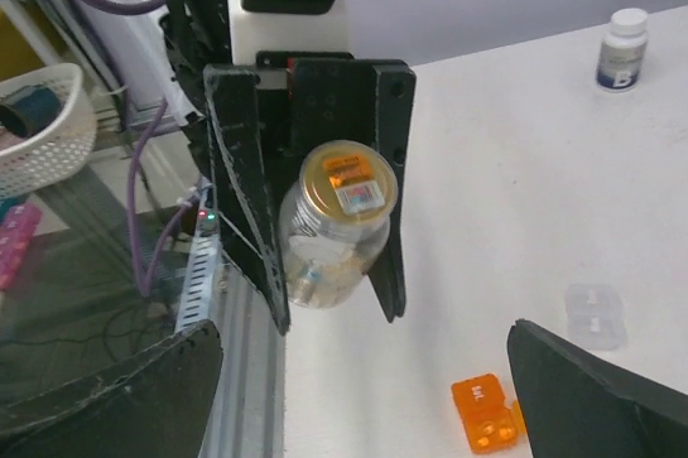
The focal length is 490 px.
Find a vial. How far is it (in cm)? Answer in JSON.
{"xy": [619, 58], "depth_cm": 59.3}
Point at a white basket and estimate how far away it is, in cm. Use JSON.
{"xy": [42, 160], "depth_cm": 72.5}
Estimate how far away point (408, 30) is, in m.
0.792
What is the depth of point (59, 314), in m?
0.591
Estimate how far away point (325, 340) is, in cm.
49.0
